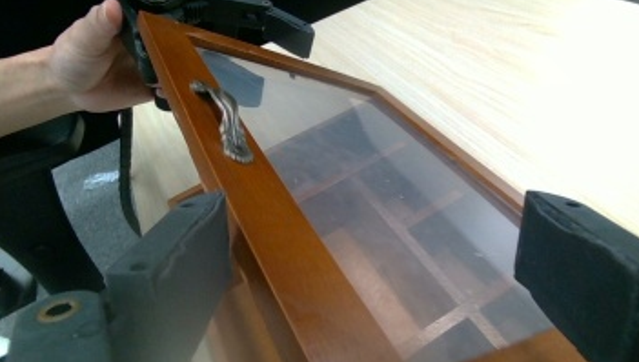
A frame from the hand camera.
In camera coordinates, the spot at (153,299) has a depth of 6.6 centimeters.
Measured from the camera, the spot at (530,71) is 40.8 centimeters away.
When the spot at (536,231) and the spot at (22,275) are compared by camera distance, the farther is the spot at (22,275).
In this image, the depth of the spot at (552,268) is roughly 8.5 centimeters.
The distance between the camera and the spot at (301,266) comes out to 10.4 centimeters.
